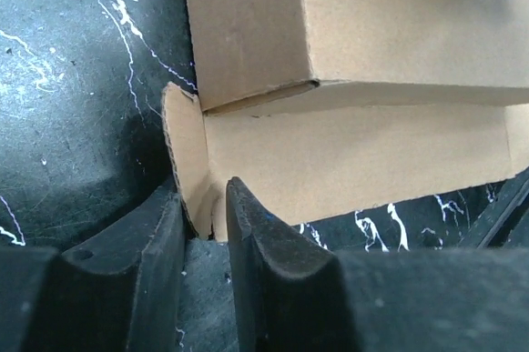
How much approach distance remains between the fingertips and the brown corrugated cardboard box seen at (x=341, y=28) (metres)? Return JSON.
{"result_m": 0.015}
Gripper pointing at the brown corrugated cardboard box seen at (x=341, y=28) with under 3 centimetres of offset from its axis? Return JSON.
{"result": false}
